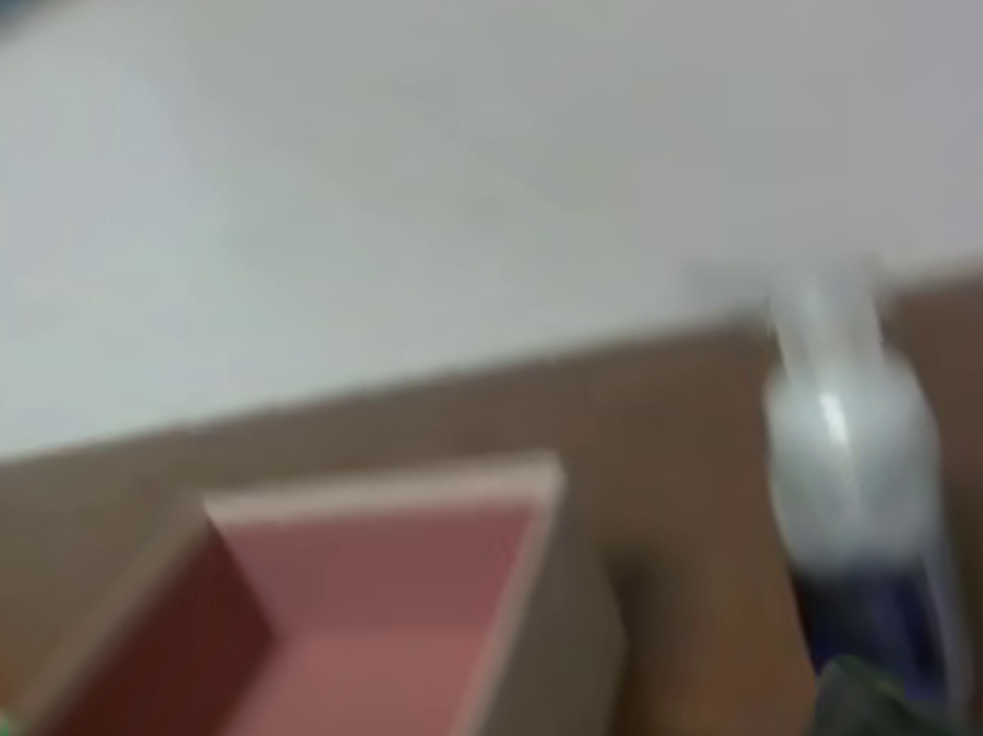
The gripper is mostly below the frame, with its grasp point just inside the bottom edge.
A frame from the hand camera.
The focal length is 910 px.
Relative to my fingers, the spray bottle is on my right.
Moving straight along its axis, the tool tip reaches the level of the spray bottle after 0.14 m.
